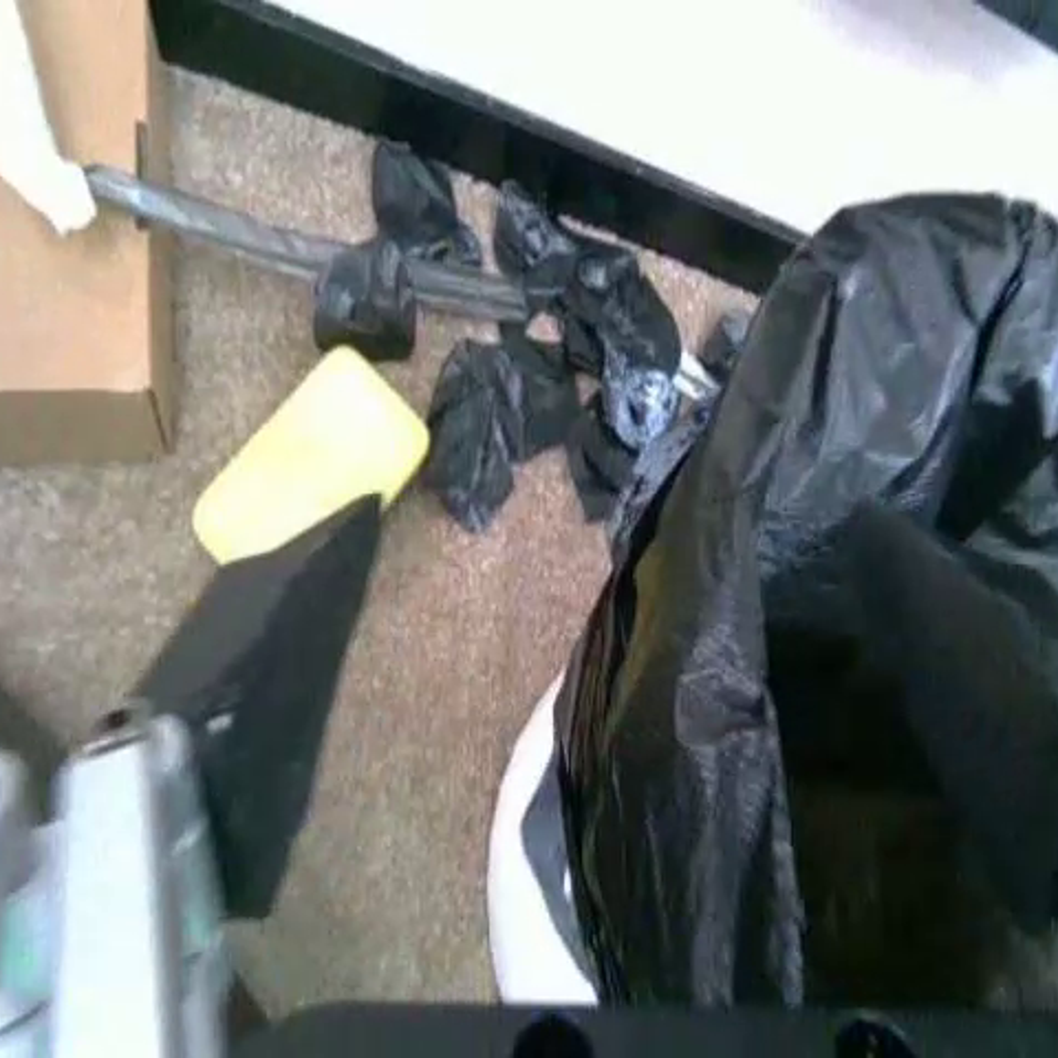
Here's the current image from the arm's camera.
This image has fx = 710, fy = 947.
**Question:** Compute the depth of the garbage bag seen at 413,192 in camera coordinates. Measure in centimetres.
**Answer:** It's 46.0 cm away.

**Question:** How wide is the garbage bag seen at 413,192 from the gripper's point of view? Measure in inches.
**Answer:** Just about 2.1 in.

